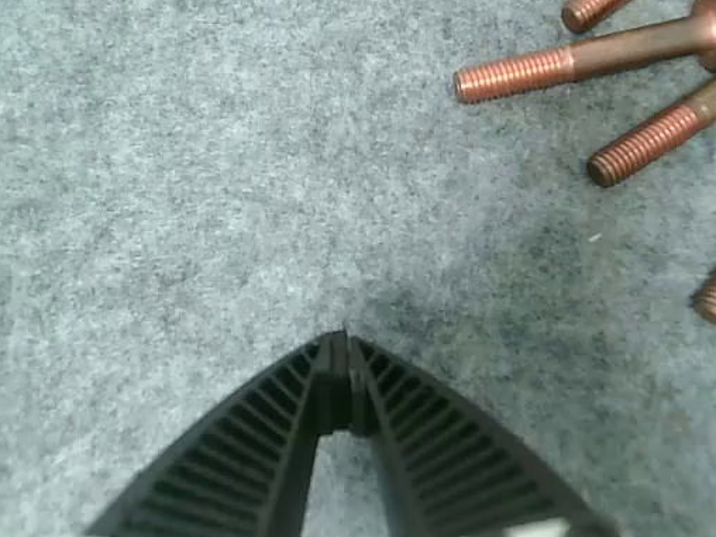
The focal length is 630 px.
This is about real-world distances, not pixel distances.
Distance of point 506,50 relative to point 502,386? Roughly 89 mm.
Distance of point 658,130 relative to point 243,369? Roughly 117 mm.
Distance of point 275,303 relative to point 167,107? Roughly 61 mm.
